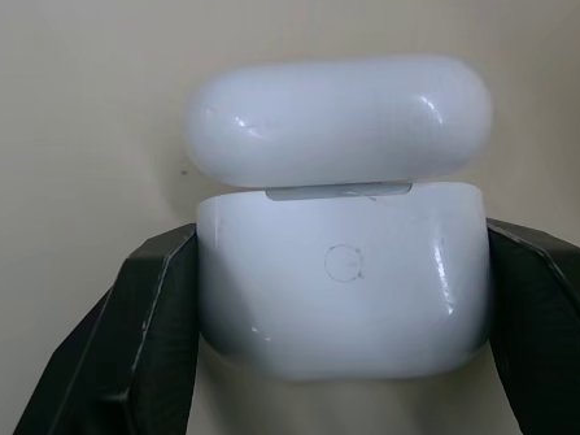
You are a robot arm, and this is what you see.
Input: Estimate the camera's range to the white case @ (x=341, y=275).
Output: 8 centimeters.
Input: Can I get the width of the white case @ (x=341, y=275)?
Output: 5 centimeters.
